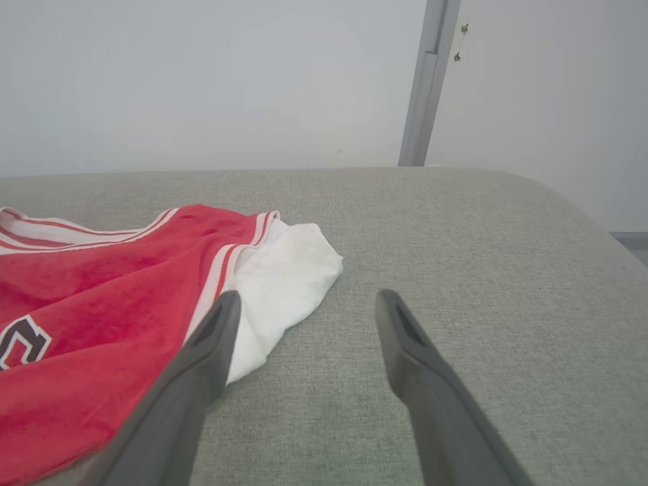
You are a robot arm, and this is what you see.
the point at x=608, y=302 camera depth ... 9 inches
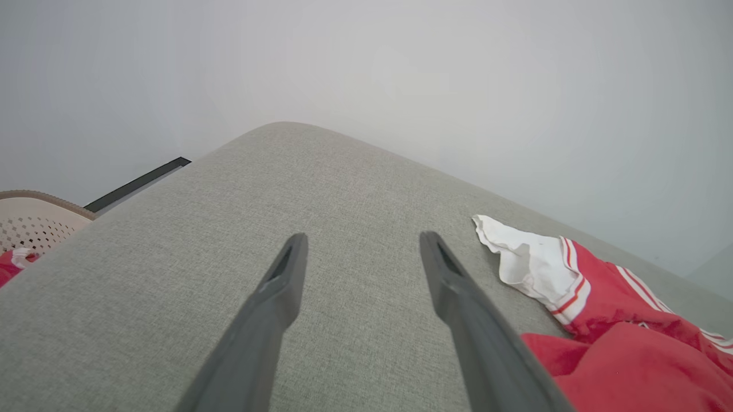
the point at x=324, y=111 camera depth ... 25 inches
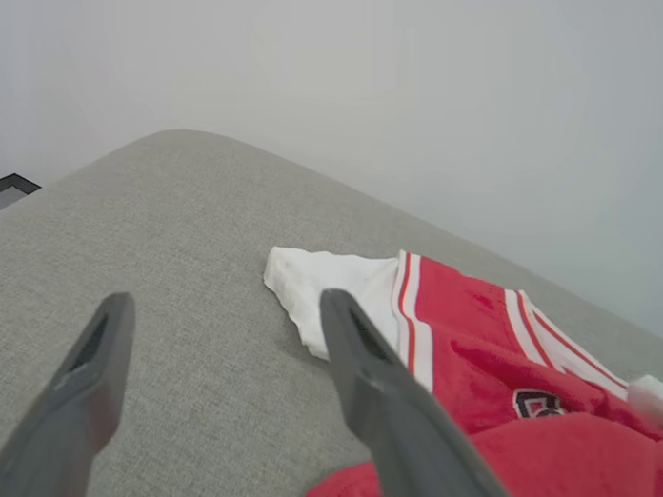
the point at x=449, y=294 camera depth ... 14 inches
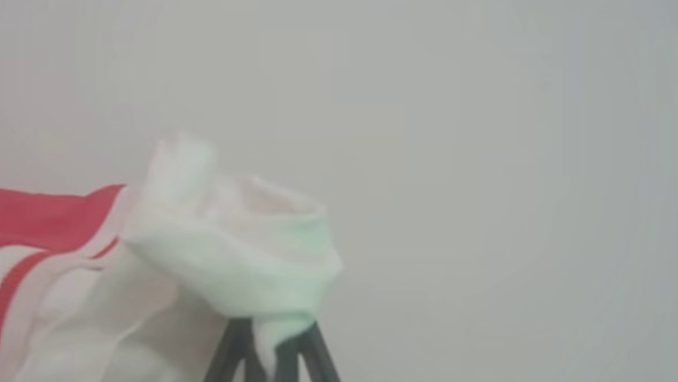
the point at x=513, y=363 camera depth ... 15 inches
